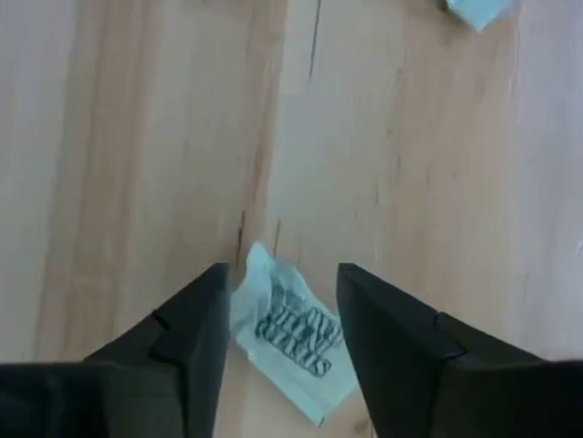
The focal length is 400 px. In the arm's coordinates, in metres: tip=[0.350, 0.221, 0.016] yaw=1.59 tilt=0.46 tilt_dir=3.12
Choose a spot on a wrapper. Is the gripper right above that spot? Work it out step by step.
Wrapper: pixel (292, 329)
Where the gripper would land: (286, 281)
Error right in the image ≈ 0.002 m
Error up in the image ≈ -0.015 m
Image right, in the arm's axes = (cos(yaw), sin(yaw)) = (cos(1.59), sin(1.59)) = (-0.019, 1.000)
Image up, in the arm's axes = (-sin(yaw), cos(yaw)) = (-1.000, -0.019)
Move = error right · image right + error up · image up = 0.002 · (-0.019, 1.000) + (-0.015) · (-1.000, -0.019) = (0.015, 0.002) m
New position = tip + move = (0.350, 0.221) + (0.015, 0.002) = (0.365, 0.223) m
Distance to move = √(0.015² + 0.002²) = 0.015 m
Lined up (within 0.02 m)? 0.015 < 0.02, so yes
